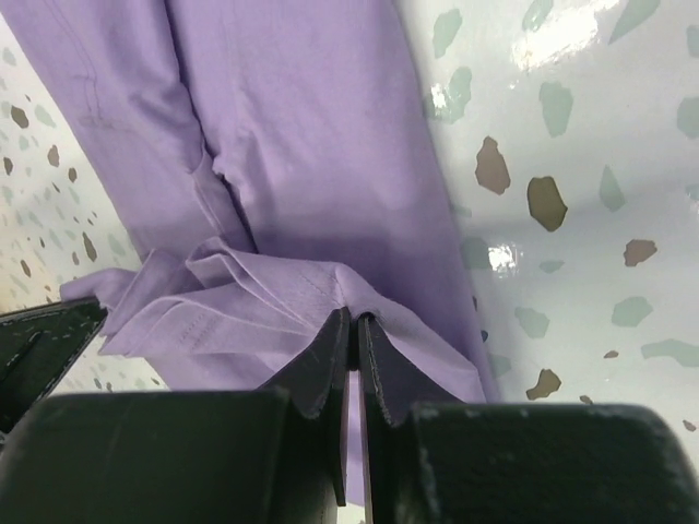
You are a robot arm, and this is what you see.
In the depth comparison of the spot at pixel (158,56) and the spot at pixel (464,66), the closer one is the spot at pixel (464,66).
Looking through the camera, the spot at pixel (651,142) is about 5.2 in away.
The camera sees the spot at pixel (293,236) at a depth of 8.3 in.
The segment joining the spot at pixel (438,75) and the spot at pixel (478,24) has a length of 0.8 in.
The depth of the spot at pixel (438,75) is 6.1 in.
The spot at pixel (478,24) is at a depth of 5.5 in.
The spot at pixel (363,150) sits 6.8 in from the camera.
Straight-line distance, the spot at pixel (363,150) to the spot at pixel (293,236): 2.4 in.
